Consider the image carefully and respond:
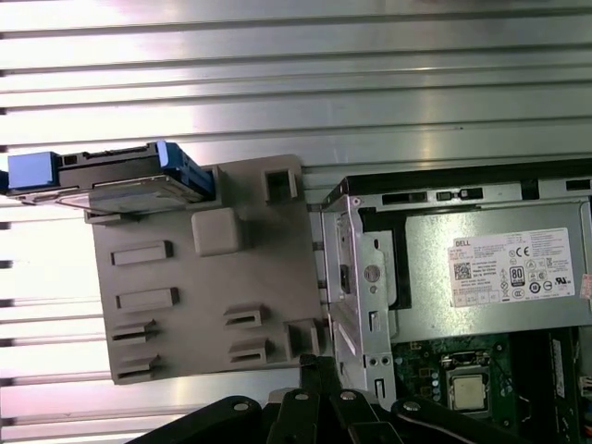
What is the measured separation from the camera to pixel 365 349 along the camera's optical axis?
205mm

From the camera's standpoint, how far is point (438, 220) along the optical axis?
22.2cm

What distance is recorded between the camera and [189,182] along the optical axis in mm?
267

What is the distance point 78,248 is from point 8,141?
134 millimetres

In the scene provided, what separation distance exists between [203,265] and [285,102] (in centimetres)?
18.9

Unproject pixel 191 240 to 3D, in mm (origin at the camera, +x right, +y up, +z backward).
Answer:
(-106, -14, -369)

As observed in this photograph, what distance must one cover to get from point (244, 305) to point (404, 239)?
0.682 ft

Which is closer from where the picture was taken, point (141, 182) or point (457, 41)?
point (141, 182)

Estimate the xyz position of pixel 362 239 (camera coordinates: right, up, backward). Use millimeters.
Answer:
(37, -7, -208)

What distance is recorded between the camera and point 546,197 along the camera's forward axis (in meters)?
0.216

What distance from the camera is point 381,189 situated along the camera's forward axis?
21.3cm

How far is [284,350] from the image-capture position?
0.367m

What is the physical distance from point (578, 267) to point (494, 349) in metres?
0.169

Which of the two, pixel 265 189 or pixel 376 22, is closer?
pixel 265 189

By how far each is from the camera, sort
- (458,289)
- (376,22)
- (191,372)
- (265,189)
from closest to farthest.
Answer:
(458,289) < (265,189) < (191,372) < (376,22)

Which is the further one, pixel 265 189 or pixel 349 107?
pixel 349 107

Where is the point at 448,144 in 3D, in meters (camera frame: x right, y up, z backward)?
(0.161, 0.087, -0.387)

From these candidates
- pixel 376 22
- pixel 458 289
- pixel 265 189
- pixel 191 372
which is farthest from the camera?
pixel 376 22

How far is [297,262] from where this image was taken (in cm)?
37.3

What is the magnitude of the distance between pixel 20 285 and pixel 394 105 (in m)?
0.432

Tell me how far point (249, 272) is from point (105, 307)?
148 mm

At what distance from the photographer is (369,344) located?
205 millimetres

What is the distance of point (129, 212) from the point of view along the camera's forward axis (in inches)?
13.36
